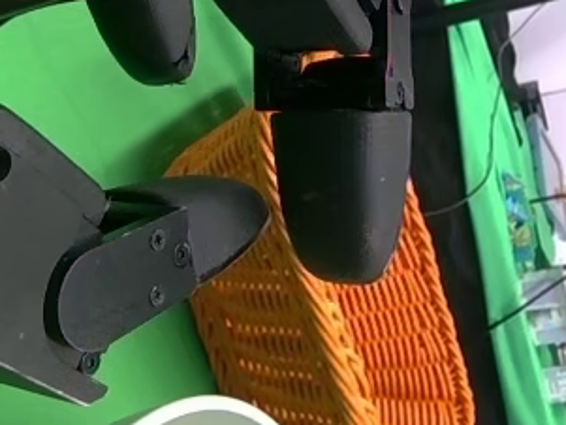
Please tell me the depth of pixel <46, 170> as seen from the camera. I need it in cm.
11.0 cm.
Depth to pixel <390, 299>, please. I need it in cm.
49.8 cm.
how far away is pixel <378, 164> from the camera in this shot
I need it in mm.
171 mm.
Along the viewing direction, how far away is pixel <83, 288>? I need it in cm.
11.5 cm.
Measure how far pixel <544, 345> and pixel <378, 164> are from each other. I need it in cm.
97.2 cm.
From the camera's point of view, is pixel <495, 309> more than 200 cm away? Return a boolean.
False
